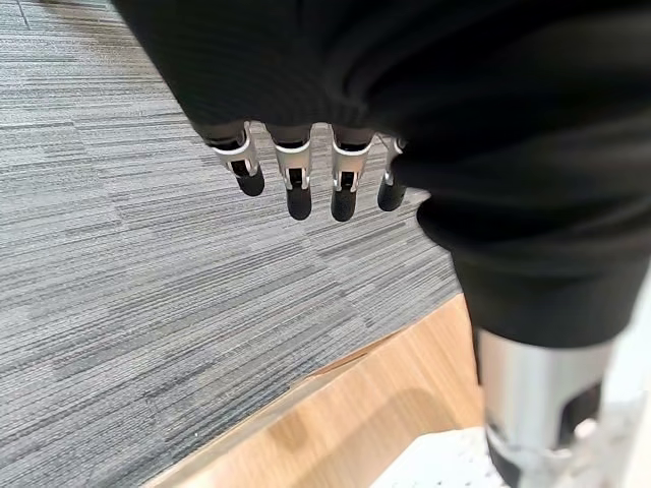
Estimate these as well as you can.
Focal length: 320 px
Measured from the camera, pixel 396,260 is 32.7 inches away.
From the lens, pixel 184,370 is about 20.1 inches away.
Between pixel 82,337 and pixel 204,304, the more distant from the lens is pixel 204,304.
